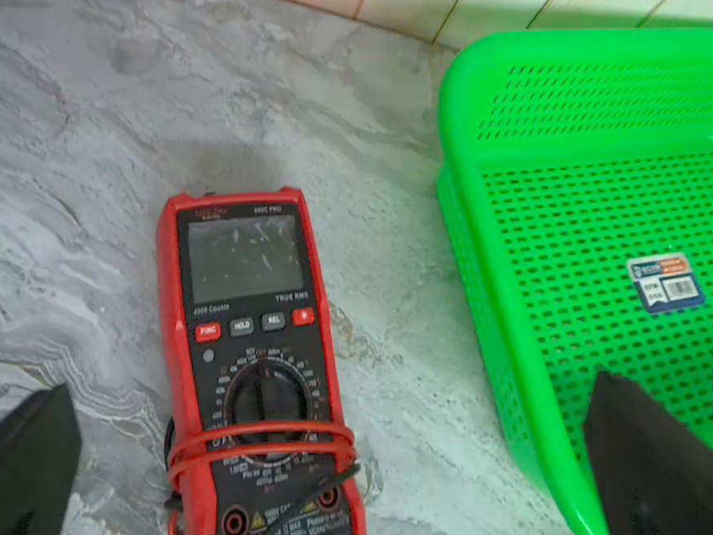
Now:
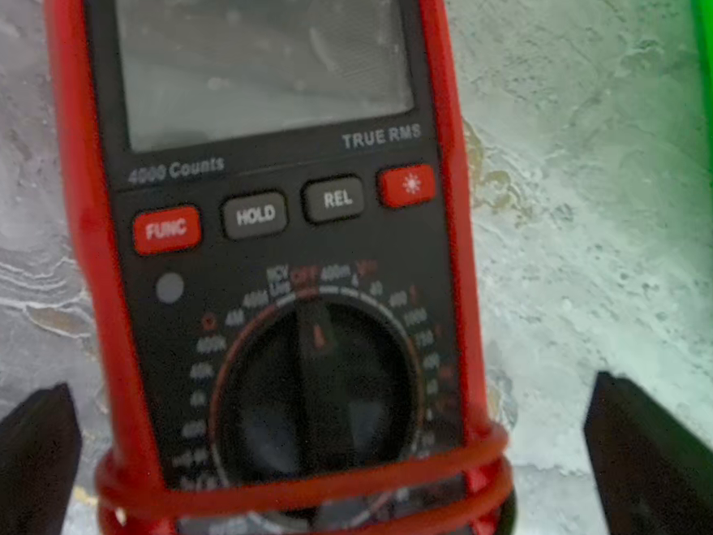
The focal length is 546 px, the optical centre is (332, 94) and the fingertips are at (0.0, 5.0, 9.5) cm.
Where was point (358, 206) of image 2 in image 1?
[283, 324]
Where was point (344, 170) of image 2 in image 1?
[276, 309]
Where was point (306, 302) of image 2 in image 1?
[262, 362]
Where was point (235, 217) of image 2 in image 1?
[234, 327]
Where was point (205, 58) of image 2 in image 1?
[222, 267]
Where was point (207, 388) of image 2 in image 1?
[222, 397]
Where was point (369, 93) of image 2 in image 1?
[286, 280]
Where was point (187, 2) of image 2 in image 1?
[215, 245]
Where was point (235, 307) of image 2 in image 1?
[234, 364]
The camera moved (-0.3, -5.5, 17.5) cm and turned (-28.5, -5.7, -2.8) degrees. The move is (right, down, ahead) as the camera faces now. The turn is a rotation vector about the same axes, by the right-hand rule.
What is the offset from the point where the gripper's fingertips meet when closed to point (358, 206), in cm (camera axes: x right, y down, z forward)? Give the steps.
Match in image 1: (283, 324)
Lens distortion: small, but non-square pixels can throw off triangulation
Depth by eye: about 10.4 cm
Right of the camera = (x - centre x) * depth / focal length = (358 - 332) * 10.4 / 546 = 0.5 cm
Down from the camera = (y - centre y) * depth / focal length = (206 - 94) * 10.4 / 546 = 2.1 cm
Offset = (right, down, depth) - fingertips = (0.5, 2.1, 10.4) - (0.0, 5.0, 9.5) = (0.5, -2.9, 0.9) cm
Is that point where the fingertips would close? no
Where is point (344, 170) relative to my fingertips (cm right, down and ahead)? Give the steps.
Match in image 1: (276, 309)
Lens distortion: small, but non-square pixels can throw off triangulation
Depth by eye: about 10.6 cm
Right of the camera = (x - centre x) * depth / focal length = (344 - 332) * 10.6 / 546 = 0.2 cm
Down from the camera = (y - centre y) * depth / focal length = (170 - 94) * 10.6 / 546 = 1.5 cm
Offset = (right, down, depth) - fingertips = (0.2, 1.5, 10.6) - (0.0, 5.0, 9.5) = (0.2, -3.5, 1.1) cm
Is that point where the fingertips would close? no
